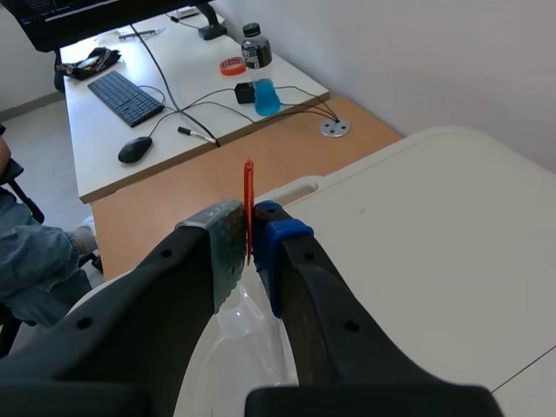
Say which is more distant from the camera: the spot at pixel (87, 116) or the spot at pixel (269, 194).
The spot at pixel (87, 116).
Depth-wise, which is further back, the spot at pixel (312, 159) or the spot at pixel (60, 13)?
The spot at pixel (60, 13).
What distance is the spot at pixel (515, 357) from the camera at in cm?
27.3 centimetres.
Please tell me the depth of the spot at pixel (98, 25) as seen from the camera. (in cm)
107.5 centimetres.
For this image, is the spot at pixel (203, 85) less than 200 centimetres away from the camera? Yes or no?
Yes.
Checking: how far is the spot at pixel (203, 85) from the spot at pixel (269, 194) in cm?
79.1 centimetres.
